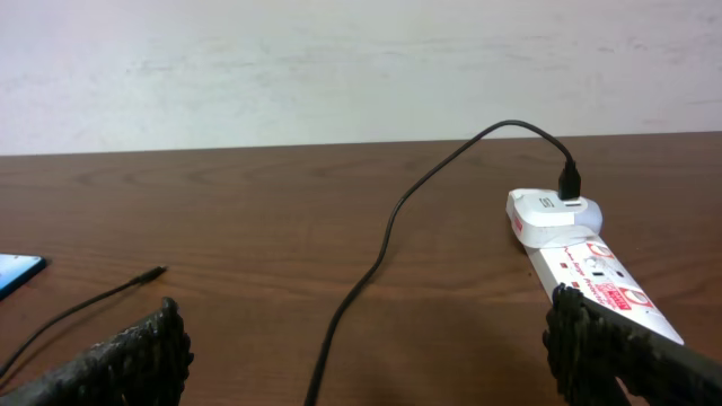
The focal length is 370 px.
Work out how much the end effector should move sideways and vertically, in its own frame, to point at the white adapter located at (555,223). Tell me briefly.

Go 16.7 centimeters right and 7.5 centimeters down.

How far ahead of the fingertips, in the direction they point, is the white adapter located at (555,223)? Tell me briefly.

I'd say 20.3 centimeters.

